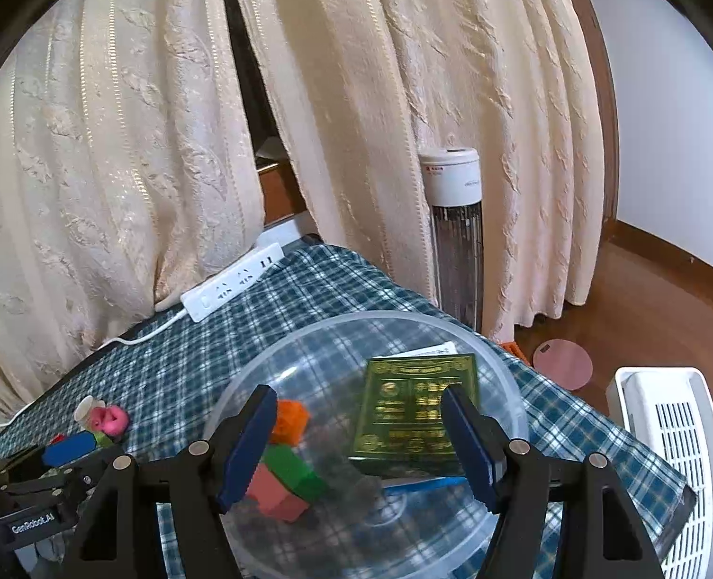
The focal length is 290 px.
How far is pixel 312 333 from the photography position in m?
0.26

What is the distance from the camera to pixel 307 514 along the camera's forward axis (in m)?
0.15

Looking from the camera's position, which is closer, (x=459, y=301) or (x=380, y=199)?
(x=380, y=199)

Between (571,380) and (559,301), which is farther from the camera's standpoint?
(559,301)

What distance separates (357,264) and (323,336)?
178 millimetres

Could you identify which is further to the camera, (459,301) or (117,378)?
(459,301)

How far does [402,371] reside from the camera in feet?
0.53

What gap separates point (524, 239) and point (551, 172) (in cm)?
26.9

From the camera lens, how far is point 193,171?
0.32 m

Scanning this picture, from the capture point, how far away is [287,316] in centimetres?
35.3

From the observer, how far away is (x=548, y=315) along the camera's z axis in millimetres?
1088

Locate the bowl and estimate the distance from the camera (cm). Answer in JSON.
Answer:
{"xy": [510, 381], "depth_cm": 16.3}

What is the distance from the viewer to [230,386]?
8.90 inches

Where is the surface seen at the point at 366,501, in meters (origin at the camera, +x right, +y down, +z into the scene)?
(0.006, 0.134, 0.150)

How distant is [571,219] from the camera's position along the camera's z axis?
84.5 centimetres

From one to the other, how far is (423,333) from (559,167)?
0.92 metres

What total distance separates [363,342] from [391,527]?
0.17 metres

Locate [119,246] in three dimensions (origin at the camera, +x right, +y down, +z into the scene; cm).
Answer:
(-37.6, -7.7, 34.8)
